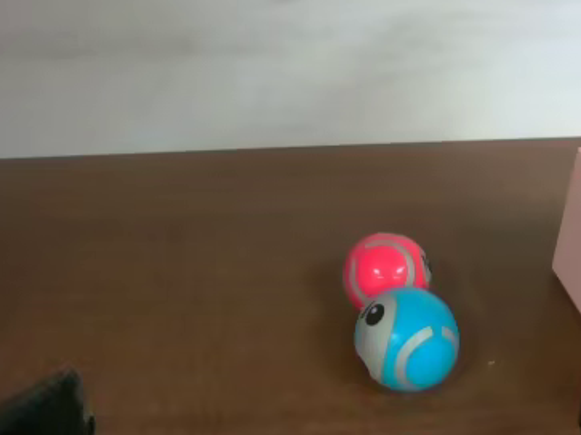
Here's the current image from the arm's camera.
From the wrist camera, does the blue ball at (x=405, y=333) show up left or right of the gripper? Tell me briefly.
Right, I think.
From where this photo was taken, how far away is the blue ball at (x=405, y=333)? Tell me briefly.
About 27.5 cm.
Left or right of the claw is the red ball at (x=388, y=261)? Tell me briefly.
It's right for the red ball at (x=388, y=261).
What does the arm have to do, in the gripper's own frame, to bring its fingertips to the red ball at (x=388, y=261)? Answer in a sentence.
Go 3.0 cm to the right, 10.1 cm down and 21.2 cm forward.
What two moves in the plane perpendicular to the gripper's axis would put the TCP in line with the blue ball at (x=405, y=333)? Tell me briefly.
Go 3.5 cm to the right and 10.7 cm down.
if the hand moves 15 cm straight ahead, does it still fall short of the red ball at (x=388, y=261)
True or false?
true
